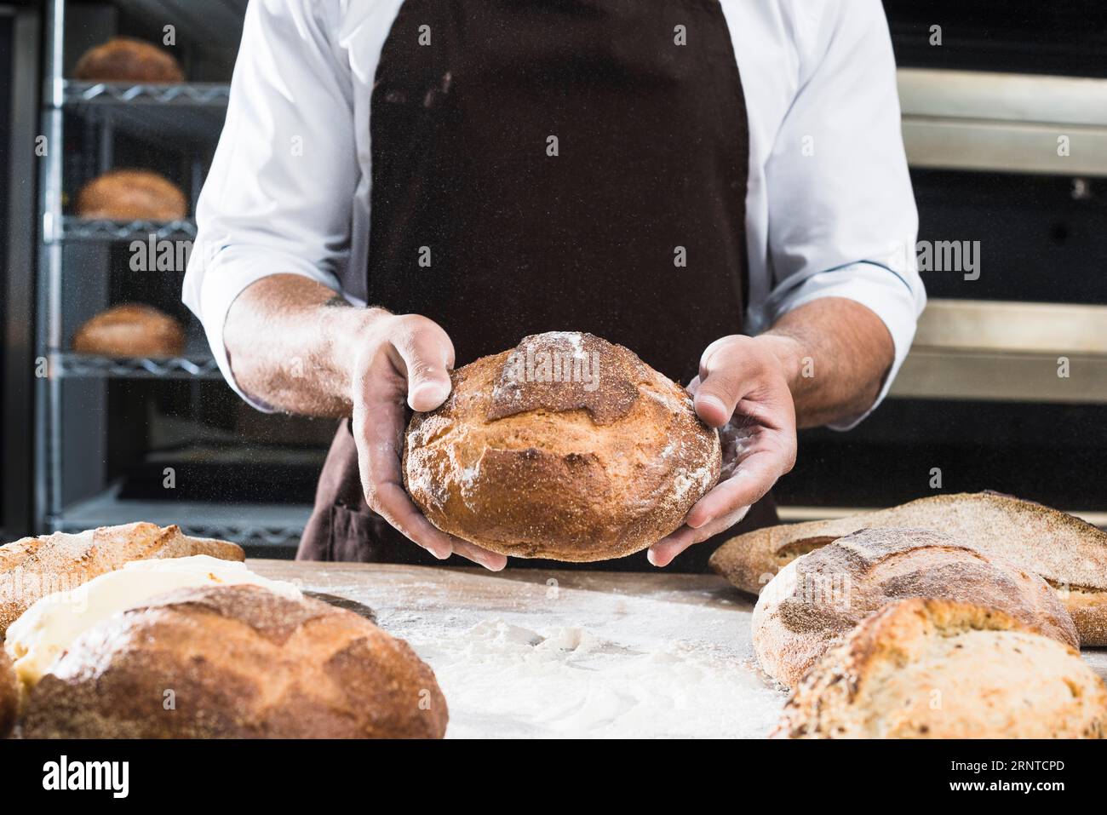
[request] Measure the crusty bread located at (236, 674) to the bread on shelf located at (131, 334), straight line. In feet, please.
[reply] 4.2 feet
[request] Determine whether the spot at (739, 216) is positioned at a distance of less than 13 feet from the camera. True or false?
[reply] True
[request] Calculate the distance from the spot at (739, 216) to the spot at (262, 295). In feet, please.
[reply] 2.0 feet
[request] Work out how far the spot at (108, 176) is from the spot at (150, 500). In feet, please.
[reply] 1.7 feet
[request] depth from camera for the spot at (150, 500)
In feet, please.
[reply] 7.1 feet
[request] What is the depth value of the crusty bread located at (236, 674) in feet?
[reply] 3.2 feet
